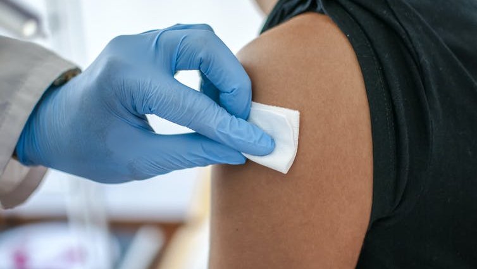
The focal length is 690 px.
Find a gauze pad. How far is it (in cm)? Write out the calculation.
Pixel: (279, 133)
Endpoints: (271, 106), (283, 173)
Apparent size = √((283 - 271)² + (173 - 106)²) = 68 px
Real size ≈ 4.2 cm
Depth = focal length × real size / apparent size = 690 × 4.2 / 68 = 42.6 cm
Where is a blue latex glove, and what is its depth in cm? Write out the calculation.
Pixel: (134, 91)
Endpoints: (18, 140), (250, 87)
Apparent size = √((250 - 18)² + (140 - 87)²) = 238 px
Real size ≈ 16.8 cm
Depth = focal length × real size / apparent size = 690 × 16.8 / 238 = 48.7 cm
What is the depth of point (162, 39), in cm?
48.6
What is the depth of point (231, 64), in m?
0.454
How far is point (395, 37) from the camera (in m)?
0.418
